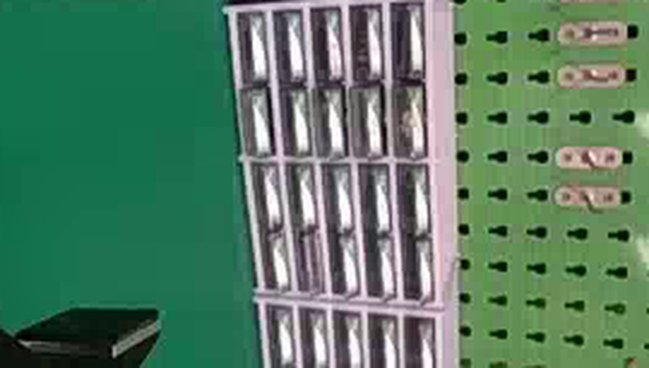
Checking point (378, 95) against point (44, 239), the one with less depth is point (44, 239).
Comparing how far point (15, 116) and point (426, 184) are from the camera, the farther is point (426, 184).
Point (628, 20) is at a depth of 54.2 cm.
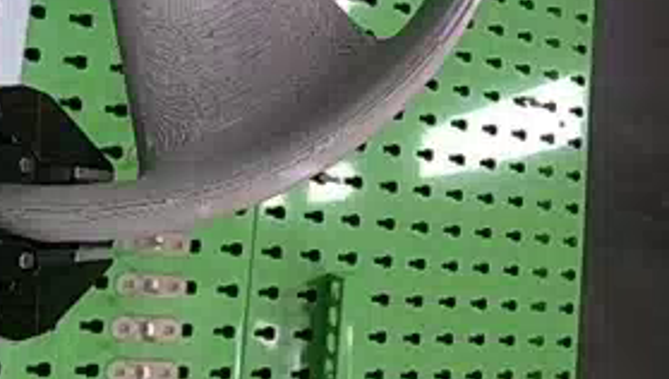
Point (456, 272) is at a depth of 71.0 cm.
